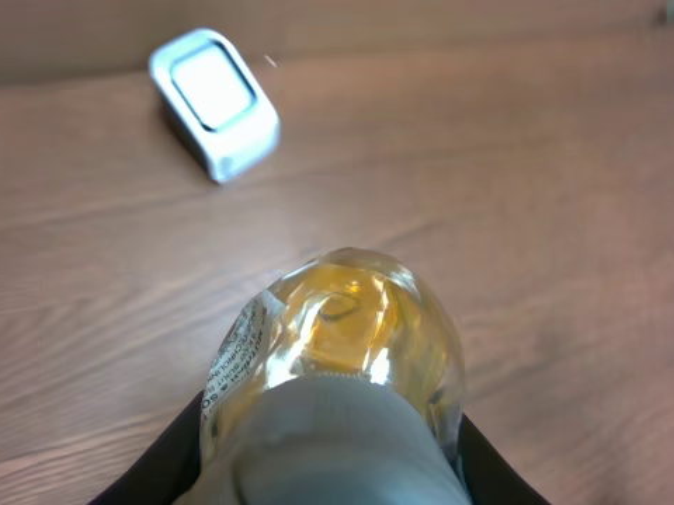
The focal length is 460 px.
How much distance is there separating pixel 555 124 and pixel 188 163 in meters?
0.522

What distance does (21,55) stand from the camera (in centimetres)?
45.7

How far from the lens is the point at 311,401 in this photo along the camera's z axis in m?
0.063

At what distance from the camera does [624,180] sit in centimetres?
68.2

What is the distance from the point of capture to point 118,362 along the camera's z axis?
416 millimetres

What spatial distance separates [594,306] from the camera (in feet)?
1.945

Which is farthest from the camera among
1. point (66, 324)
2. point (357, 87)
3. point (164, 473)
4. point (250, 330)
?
point (357, 87)

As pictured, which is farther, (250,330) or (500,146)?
(500,146)

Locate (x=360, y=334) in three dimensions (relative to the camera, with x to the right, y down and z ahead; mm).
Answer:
(4, 15, 82)

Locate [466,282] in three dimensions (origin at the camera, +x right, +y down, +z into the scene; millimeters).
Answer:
(153, 36, 552)

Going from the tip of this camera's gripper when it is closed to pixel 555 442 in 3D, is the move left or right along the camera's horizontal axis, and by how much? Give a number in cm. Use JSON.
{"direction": "right", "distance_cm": 24.8}

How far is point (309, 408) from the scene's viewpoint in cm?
6.2

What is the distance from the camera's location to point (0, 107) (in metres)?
0.462

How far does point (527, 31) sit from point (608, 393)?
1.704 feet

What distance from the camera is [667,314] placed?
62.3 cm

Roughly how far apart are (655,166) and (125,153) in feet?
2.436

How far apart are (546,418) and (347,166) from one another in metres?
0.369

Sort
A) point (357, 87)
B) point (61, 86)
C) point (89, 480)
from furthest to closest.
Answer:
point (357, 87) > point (61, 86) > point (89, 480)

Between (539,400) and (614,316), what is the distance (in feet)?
0.540

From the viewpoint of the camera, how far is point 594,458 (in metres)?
0.525

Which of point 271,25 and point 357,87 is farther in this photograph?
point 357,87

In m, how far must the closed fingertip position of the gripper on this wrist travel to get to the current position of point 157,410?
0.373

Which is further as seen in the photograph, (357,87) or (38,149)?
(357,87)

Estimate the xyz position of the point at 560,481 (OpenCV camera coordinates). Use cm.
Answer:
(24.1, 24.9, 50.4)

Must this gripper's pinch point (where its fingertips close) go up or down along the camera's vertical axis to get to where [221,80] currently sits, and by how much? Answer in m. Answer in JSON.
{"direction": "up", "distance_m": 0.208}

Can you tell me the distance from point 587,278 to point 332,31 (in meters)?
0.452

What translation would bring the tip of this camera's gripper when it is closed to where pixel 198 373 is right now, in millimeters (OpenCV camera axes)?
(-127, 84, 339)
